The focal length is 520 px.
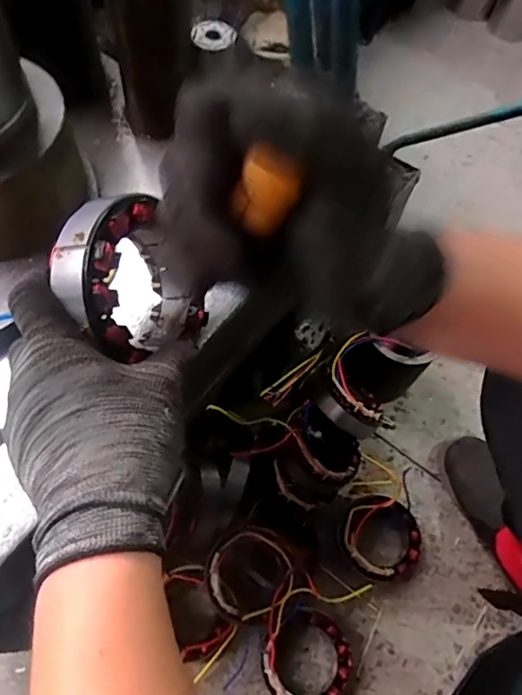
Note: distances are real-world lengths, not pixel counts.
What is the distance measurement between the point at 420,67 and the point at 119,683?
1.514m

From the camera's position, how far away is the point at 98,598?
0.206 metres

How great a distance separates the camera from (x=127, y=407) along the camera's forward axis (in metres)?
0.257

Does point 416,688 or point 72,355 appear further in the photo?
point 416,688

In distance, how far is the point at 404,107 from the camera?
1.421 metres

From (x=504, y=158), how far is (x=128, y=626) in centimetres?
125.8

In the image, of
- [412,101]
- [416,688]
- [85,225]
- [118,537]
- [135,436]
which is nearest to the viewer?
[118,537]

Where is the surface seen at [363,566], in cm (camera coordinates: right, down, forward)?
(13.7, 29.6, 70.1)

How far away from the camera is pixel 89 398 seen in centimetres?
25.6

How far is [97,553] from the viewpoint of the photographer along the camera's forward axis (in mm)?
214

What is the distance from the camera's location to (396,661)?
68.5 cm

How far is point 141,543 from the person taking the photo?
0.225m

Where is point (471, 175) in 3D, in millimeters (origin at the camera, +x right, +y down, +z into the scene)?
(457, -374, 1168)

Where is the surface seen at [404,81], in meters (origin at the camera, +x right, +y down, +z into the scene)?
(0.370, -0.690, 1.393)

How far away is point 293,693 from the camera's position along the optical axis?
2.090 ft

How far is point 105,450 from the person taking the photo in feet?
0.793

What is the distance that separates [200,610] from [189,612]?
1.5 cm

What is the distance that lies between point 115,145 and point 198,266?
0.303 meters

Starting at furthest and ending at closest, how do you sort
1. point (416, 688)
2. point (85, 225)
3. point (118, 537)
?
point (416, 688) → point (85, 225) → point (118, 537)

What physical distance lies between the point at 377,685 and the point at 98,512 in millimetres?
619

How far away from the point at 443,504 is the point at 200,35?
68.8cm

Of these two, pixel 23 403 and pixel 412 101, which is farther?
pixel 412 101
